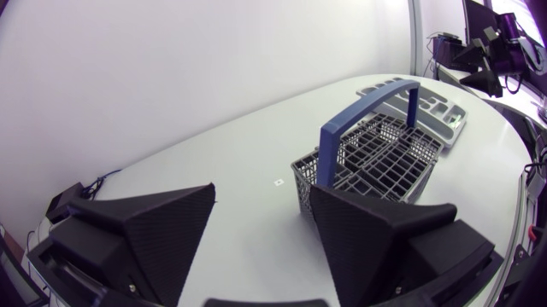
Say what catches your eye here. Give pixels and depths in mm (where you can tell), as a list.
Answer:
- basket [375,158]: 233 mm
- organizer [444,115]

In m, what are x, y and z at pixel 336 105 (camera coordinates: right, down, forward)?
(0.248, -0.119, 0.641)

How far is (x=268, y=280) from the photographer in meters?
0.232

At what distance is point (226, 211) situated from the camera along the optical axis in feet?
1.191

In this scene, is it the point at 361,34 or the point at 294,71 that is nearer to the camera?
the point at 294,71

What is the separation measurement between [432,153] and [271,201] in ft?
0.987

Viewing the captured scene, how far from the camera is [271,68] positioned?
2.291ft

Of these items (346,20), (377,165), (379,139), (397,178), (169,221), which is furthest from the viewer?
(346,20)

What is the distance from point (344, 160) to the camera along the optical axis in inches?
10.10

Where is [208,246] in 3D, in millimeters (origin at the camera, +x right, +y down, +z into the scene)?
(-102, 193, 301)

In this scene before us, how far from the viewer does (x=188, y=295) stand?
0.715 ft

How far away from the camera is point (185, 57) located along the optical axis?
1.791 feet

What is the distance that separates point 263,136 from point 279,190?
0.216 m

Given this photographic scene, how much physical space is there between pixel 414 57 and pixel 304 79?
66.7 cm

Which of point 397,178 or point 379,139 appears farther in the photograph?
point 379,139

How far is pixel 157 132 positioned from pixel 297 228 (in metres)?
0.557

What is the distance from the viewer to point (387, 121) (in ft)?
0.981

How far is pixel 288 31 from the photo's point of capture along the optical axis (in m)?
0.656
